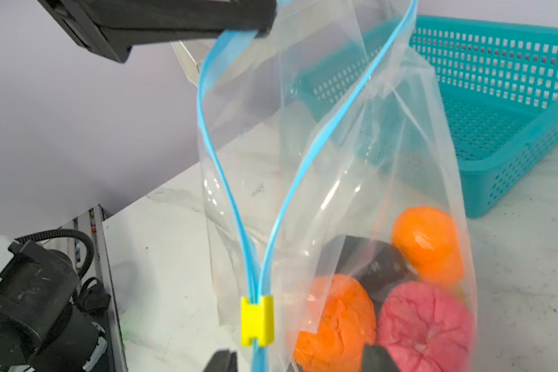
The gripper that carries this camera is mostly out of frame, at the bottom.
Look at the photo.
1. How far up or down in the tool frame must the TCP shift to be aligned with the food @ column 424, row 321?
down: 11.1 cm
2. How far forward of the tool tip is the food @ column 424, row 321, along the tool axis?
about 10.5 cm
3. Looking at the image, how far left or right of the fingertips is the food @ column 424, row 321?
right: 8.6 cm
